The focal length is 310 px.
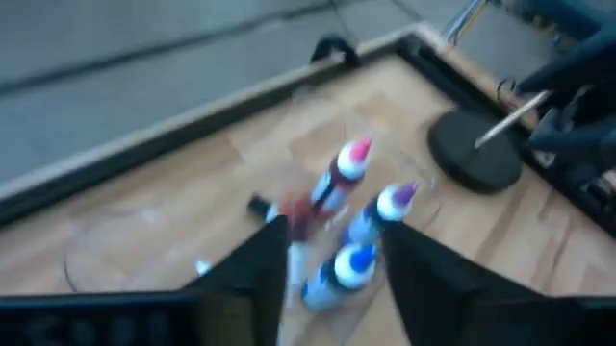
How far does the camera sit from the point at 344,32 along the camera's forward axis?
2.184m

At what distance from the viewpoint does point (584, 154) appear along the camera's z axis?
0.594 feet

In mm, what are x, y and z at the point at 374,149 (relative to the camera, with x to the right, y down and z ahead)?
(91, -38, 444)

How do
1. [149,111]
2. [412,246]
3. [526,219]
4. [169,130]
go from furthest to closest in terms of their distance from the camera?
1. [149,111]
2. [526,219]
3. [169,130]
4. [412,246]

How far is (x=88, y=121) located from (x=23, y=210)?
4.007ft

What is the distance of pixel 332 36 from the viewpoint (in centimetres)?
50.2

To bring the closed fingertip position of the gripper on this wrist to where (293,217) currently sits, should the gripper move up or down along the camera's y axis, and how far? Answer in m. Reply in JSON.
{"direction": "down", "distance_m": 0.027}

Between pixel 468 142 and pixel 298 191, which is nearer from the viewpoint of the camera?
pixel 298 191

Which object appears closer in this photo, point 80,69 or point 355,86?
point 355,86

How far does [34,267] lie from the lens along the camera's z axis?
253 mm

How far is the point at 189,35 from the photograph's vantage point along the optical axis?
1713mm

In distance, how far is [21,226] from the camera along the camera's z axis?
10.45 inches

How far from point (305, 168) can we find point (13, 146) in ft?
4.264

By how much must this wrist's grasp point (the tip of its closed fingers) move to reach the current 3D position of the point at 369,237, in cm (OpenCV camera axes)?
(4.7, 4.2, 19.6)

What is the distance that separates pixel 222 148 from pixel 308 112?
0.139 meters

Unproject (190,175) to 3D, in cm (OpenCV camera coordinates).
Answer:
(-13.1, -0.1, 33.8)

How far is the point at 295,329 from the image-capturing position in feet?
0.935

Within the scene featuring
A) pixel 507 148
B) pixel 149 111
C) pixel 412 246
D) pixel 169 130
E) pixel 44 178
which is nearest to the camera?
pixel 412 246

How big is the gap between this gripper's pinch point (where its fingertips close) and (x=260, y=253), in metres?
0.041

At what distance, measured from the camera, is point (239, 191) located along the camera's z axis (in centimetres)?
34.5

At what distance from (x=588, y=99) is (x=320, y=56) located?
0.490 m

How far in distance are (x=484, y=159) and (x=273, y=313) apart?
0.476m

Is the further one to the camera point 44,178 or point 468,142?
point 468,142

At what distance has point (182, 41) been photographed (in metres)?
1.670

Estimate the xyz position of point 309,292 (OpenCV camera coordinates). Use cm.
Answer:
(-0.1, 10.6, 28.2)

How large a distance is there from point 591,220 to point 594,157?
1.424 ft

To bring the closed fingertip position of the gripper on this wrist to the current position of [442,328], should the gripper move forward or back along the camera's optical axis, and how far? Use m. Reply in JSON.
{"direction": "back", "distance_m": 0.041}
